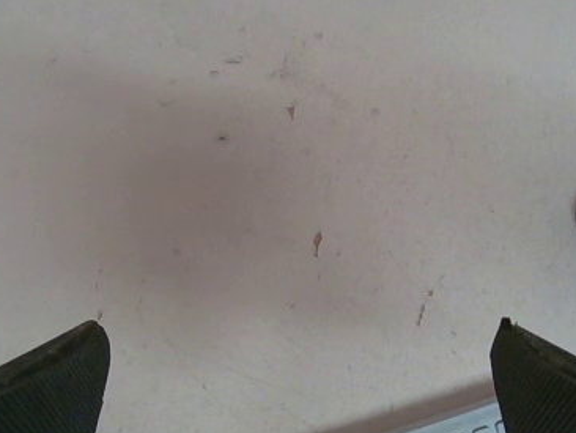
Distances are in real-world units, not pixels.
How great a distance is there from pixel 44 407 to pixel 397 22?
0.258 m

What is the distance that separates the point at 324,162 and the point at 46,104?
0.125 metres

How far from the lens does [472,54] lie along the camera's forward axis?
312 mm

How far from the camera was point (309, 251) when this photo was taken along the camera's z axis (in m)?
0.274

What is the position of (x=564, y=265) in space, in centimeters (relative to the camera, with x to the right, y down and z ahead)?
(13.2, 2.3, 29.0)

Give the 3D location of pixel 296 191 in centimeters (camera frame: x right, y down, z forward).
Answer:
(0.4, -1.1, 28.0)

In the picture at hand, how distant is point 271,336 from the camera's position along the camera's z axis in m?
0.262

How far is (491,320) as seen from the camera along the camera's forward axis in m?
0.277

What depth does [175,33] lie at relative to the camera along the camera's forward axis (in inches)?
11.50

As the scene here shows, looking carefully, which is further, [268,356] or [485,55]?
[485,55]

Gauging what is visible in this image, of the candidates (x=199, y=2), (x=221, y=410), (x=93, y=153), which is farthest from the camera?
(x=199, y=2)

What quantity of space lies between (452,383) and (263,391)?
0.084 meters

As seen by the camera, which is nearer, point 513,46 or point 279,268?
point 279,268

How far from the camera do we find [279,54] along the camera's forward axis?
0.297m

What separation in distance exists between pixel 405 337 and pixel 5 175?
0.184 m

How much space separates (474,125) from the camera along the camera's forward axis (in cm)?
30.2

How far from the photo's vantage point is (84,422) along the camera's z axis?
13.2 cm

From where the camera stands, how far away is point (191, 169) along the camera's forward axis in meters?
0.276

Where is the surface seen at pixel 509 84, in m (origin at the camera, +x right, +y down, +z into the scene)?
(0.111, -0.066, 0.311)

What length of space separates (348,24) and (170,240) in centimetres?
13.6

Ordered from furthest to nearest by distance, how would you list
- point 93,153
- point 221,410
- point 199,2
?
1. point 199,2
2. point 93,153
3. point 221,410

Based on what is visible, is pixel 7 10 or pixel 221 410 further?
pixel 7 10

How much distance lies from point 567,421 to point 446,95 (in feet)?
0.730
